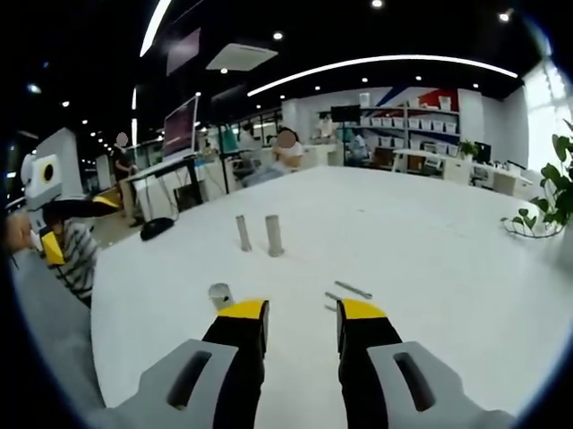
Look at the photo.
Work out how far the point at (371, 166) is from the camera's viewpoint. Reply in plain English.
=> Roughly 447.2 cm from the viewpoint.
camera to the cotter pins at (351, 290) distance pls
Reply in plain English.
=> 21.6 cm.
how far away is the point at (286, 150) from the camera in this shot
Reply in plain English.
=> It's about 223.9 cm away.
how much further is the point at (314, 198) than the point at (286, 372) from the cam
Reply in plain English.
=> Around 42.7 cm deeper.
